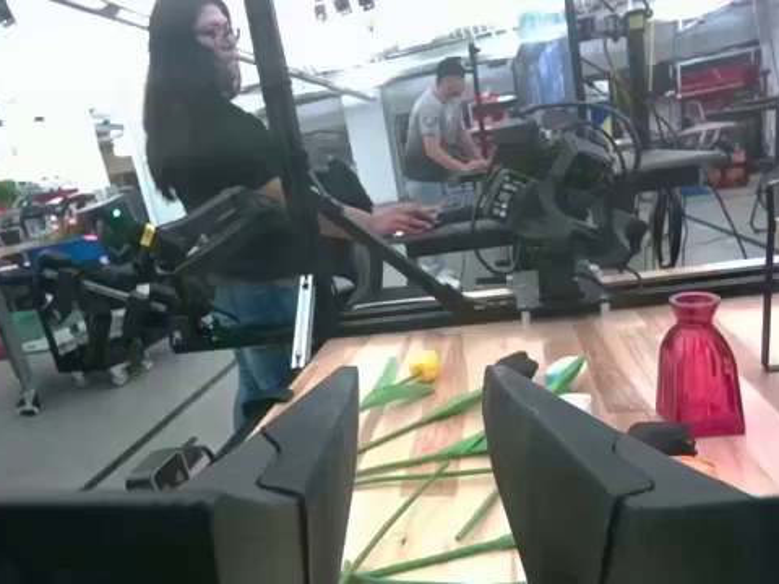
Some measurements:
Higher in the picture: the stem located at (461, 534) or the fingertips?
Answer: The fingertips
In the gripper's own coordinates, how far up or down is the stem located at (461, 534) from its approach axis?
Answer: Down by 0.231 metres
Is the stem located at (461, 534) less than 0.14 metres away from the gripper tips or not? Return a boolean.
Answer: False
